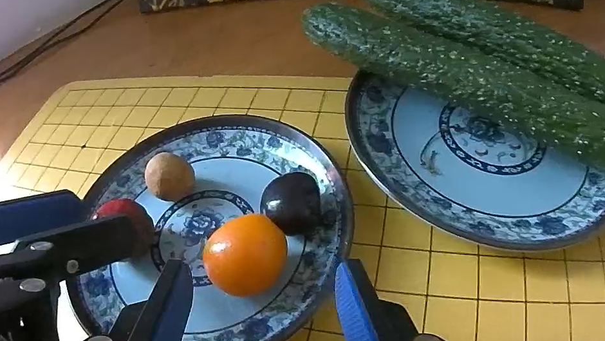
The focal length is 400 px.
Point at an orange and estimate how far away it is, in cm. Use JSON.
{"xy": [244, 255], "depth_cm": 14.9}
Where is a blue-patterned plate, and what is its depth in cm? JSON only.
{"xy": [316, 161], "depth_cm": 20.0}
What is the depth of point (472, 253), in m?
0.162
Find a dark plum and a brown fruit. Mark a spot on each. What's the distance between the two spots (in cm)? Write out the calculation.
Dark plum: at (292, 200), depth ~ 17.1 cm
Brown fruit: at (168, 173), depth ~ 19.7 cm
Difference in the image plane ~ 6.2 cm
Depth difference = 19.7 - 17.1 = 2.6 cm
Total distance = sqrt(difference in the image plane**2 + depth difference**2) = sqrt(6.2**2 + 2.6**2) = 6.7 cm
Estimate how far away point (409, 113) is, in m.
0.221
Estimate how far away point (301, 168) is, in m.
0.206
